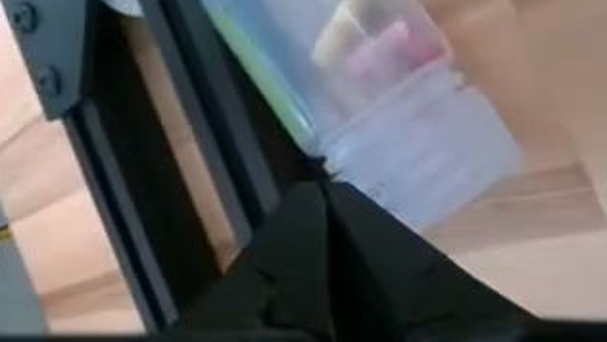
Q: Along the viewing direction, how far away is the surface at (340, 264)?
A: Around 8.8 cm.
Q: What is the distance between the camera and the surface at (390, 325)?
A: Around 6.8 cm.
Q: Which one's nearer, the surface at (281, 219) or the surface at (68, 50)?
A: The surface at (281, 219).
Q: Is the surface at (563, 43) at a shallower depth than the surface at (118, 43)? (Y/N)
A: Y.
Q: what depth is the surface at (517, 18) at
A: Around 11.4 cm.
